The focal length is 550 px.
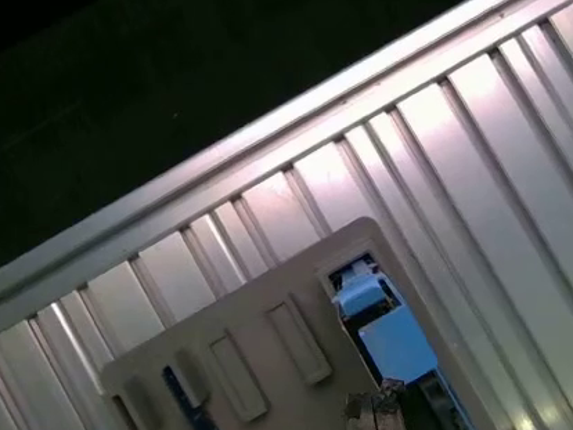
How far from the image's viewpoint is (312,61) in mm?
1167

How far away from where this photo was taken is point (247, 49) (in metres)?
1.18

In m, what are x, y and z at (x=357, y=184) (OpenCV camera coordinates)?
(0.048, -0.020, 0.362)

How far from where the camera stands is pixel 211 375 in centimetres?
35.9

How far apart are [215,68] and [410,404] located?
1.07m

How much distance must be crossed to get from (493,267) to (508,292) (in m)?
0.02

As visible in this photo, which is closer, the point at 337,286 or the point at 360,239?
the point at 337,286

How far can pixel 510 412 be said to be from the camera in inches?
13.83

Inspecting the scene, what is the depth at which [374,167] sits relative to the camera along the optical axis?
1.182ft

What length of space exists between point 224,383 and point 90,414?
9.8cm

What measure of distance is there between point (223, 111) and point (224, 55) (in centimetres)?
12.0

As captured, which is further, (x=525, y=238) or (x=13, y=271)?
(x=13, y=271)

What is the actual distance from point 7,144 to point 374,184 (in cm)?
110.2

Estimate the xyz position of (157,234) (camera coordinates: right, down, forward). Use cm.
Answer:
(-8.5, 1.3, 37.4)

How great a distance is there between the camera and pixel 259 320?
35.7 centimetres

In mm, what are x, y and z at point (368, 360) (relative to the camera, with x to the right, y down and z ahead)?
(31, 54, 205)

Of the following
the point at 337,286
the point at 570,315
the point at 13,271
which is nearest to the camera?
the point at 337,286

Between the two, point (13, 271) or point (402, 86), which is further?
point (13, 271)

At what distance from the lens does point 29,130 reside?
1228mm

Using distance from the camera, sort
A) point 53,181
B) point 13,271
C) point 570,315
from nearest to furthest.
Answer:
1. point 570,315
2. point 13,271
3. point 53,181

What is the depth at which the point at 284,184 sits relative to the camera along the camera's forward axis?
14.39 inches

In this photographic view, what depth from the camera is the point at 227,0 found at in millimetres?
1185

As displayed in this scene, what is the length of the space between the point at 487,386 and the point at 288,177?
0.19 meters
